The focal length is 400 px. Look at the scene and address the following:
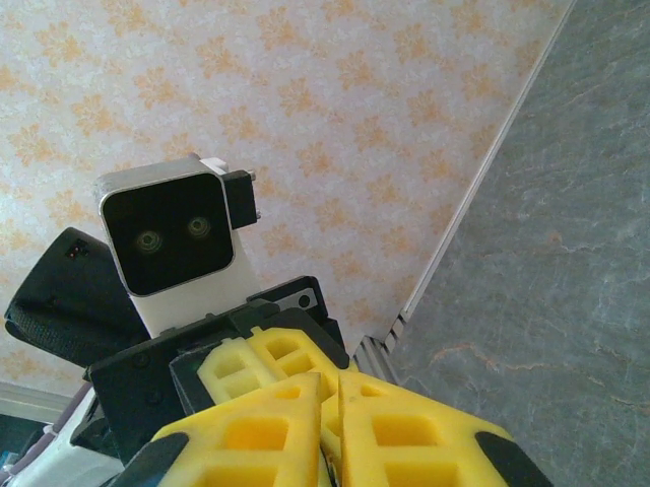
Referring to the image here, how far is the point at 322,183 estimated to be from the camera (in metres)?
0.631

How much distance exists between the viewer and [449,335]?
510 millimetres

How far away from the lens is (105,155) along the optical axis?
0.566m

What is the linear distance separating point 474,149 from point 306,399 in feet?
2.143

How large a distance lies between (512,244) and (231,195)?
1.311 feet

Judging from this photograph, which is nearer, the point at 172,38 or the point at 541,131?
the point at 541,131

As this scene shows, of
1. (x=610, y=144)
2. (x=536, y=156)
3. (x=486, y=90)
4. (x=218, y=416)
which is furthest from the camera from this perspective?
(x=486, y=90)

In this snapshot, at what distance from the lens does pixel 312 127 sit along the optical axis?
0.601 meters

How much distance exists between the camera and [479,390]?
429mm

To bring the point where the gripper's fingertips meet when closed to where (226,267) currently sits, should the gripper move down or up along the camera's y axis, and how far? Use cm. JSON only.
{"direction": "up", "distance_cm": 2.4}

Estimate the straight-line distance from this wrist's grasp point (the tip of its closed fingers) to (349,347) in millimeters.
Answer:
662

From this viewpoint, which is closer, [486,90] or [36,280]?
[36,280]

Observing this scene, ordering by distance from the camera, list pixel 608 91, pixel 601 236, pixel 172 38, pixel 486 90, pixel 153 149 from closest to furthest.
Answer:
pixel 601 236
pixel 608 91
pixel 172 38
pixel 153 149
pixel 486 90

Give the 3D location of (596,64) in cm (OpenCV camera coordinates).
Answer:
(30.0, -19.8, 44.1)

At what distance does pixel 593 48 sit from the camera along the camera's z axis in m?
0.454

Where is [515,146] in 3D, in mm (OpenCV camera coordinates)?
(246, -124, 522)

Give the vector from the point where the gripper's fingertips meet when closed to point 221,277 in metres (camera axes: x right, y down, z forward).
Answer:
(-0.045, -0.020, 0.071)

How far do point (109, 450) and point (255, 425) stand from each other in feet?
0.854

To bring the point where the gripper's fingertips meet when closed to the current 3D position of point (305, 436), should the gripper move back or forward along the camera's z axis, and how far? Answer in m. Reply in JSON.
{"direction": "back", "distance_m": 0.030}

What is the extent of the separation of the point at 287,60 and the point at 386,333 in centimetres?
49.1

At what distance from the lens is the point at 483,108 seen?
0.634 meters

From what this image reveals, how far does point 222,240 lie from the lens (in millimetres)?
157

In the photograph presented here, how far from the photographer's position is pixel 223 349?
0.135m

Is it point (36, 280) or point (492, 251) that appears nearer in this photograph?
point (36, 280)

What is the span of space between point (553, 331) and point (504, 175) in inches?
9.10

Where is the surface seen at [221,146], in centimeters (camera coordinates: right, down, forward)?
(-15.9, -13.9, 58.8)

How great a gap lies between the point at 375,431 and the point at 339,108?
581 millimetres
